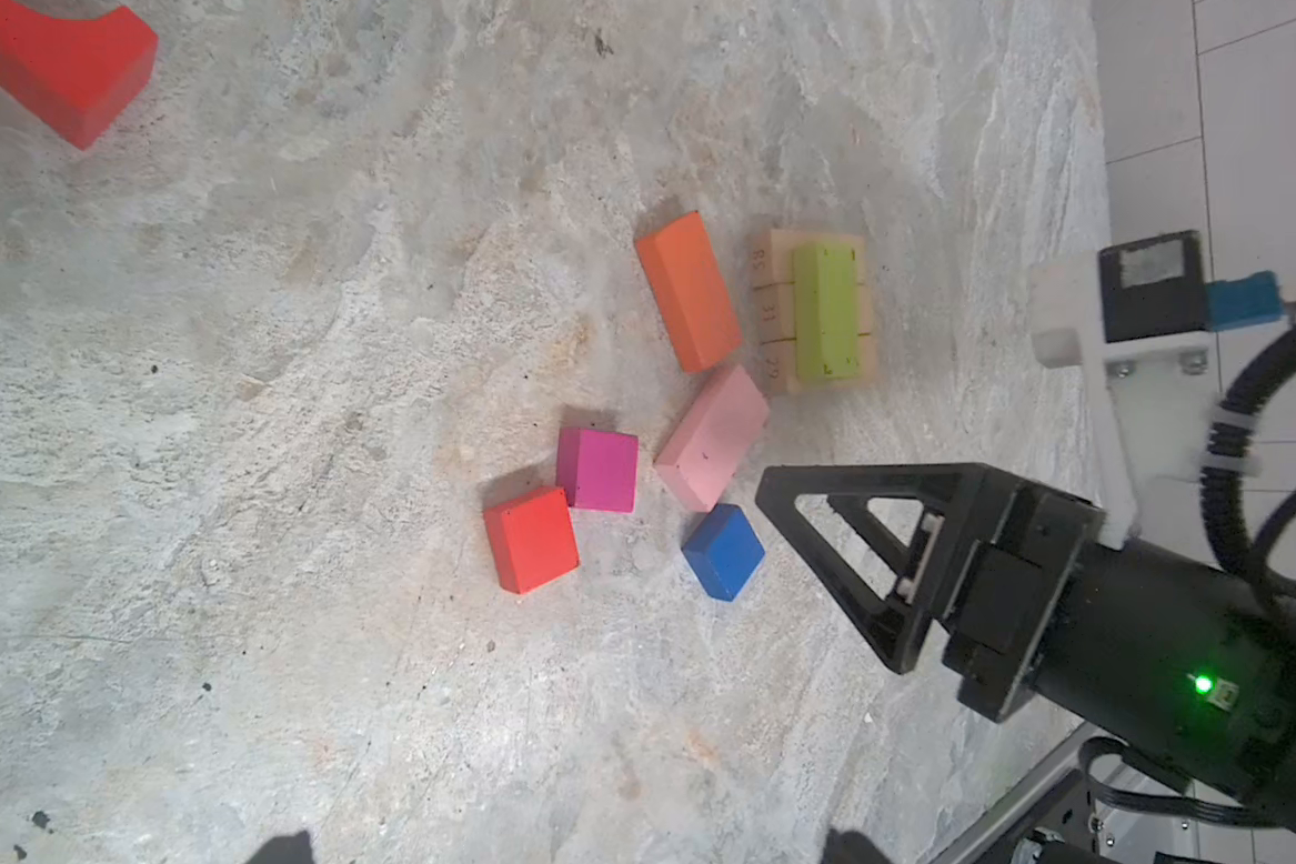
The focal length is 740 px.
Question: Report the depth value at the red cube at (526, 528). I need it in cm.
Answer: 27.7 centimeters.

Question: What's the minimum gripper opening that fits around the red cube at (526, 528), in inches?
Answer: 1.2 inches.

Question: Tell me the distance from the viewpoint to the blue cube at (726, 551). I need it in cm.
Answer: 33.5 centimeters.

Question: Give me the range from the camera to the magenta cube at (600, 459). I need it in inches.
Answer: 11.6 inches.

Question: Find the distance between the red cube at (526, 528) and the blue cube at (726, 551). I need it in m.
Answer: 0.106 meters.

